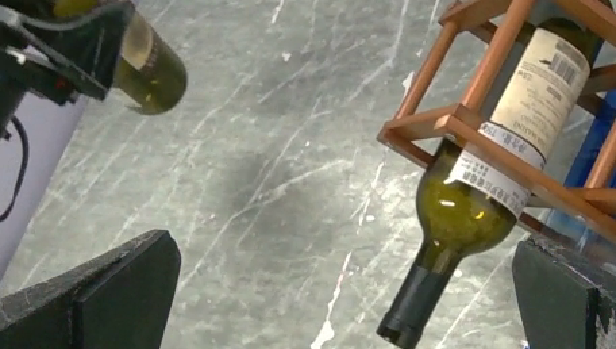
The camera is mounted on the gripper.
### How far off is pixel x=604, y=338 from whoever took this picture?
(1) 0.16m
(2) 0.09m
2

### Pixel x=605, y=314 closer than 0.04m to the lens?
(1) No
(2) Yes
1

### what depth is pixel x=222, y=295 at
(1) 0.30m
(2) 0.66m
2

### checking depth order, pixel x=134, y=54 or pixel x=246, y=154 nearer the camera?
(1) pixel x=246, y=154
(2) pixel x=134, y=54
2

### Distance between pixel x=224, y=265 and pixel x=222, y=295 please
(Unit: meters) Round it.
0.03m

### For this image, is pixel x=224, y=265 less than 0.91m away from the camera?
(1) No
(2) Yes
2

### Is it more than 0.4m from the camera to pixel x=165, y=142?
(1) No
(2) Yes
2

